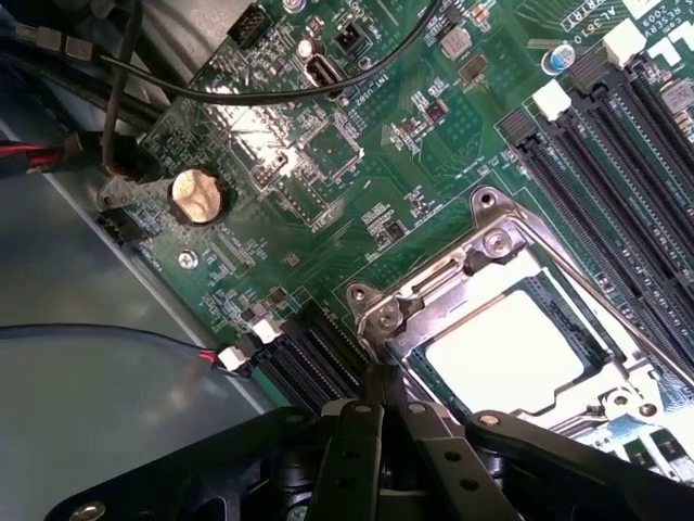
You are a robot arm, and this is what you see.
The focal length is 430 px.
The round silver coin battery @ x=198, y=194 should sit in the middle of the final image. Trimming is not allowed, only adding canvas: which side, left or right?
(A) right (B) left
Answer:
B
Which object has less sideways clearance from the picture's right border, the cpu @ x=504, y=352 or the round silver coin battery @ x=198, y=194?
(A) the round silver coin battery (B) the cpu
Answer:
B
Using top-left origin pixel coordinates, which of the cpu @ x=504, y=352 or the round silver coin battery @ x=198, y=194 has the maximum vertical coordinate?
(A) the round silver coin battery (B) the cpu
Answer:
B
